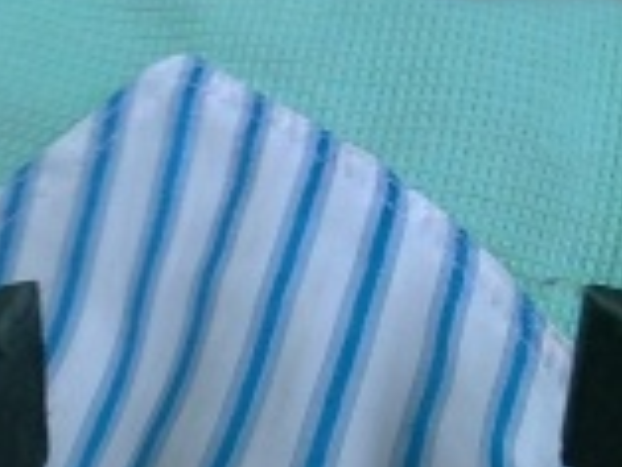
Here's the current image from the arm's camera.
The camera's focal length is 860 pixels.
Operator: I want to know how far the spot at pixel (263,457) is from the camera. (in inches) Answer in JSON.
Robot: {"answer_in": 5.1}
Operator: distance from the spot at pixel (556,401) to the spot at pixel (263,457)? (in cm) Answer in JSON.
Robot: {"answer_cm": 4.5}
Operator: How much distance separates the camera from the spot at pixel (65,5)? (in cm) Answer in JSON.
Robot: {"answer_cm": 17.1}
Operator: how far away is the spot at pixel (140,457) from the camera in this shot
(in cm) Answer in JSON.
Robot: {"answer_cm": 13.3}
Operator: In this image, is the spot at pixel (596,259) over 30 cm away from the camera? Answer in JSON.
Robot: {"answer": false}
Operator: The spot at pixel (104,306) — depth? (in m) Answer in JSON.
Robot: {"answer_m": 0.143}
